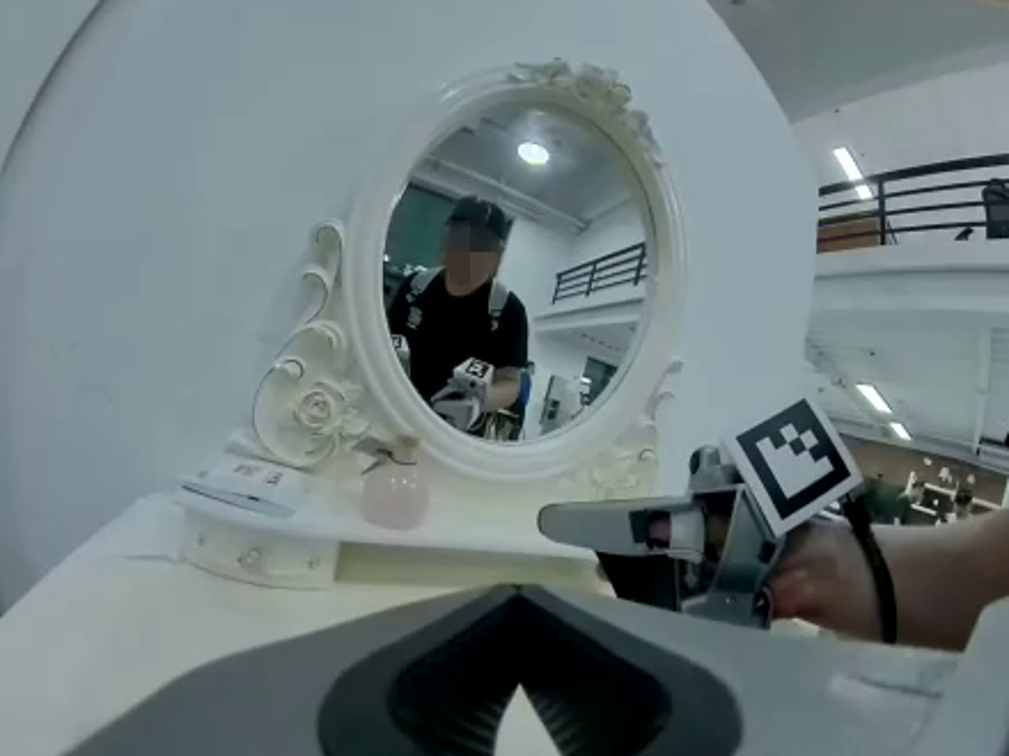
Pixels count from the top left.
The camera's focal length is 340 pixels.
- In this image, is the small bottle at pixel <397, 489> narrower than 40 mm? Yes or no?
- No
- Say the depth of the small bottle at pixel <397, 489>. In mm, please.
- About 371 mm
